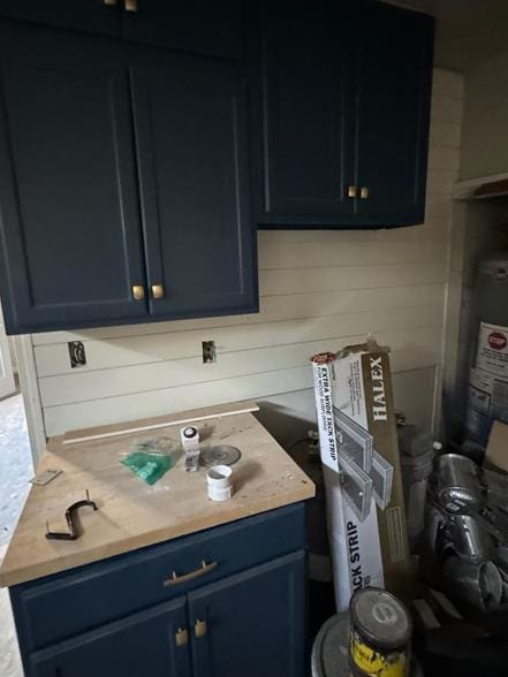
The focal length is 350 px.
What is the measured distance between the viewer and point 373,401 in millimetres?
1464

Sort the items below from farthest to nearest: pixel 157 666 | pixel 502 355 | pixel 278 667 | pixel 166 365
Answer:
pixel 502 355 > pixel 166 365 > pixel 278 667 > pixel 157 666

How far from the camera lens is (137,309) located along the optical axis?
46.1 inches

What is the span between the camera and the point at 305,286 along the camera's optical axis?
177 cm

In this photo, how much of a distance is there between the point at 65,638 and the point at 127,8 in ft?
5.75

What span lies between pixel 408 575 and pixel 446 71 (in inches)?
98.8

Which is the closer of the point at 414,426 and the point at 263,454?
the point at 263,454

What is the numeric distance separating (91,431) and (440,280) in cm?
203

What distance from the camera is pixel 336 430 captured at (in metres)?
1.38

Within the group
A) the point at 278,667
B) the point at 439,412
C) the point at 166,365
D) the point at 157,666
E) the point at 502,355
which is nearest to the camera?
the point at 157,666

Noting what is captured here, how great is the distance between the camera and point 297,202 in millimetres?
1331

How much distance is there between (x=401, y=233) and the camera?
1922mm

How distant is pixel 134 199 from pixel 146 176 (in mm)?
86

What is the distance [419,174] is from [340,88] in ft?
1.67

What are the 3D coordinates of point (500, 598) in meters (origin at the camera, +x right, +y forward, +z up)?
(0.94, 1.40, -0.99)

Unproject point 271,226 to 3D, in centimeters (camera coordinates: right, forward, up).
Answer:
(7, 139, 46)

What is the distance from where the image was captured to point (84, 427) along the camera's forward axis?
148 cm

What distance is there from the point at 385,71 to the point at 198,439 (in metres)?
1.63

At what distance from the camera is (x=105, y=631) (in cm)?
94

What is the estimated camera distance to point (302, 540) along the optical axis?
114 centimetres

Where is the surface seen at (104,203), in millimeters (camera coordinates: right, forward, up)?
(-478, 1083, 435)

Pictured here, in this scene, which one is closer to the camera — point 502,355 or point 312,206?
point 312,206

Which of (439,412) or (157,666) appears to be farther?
(439,412)
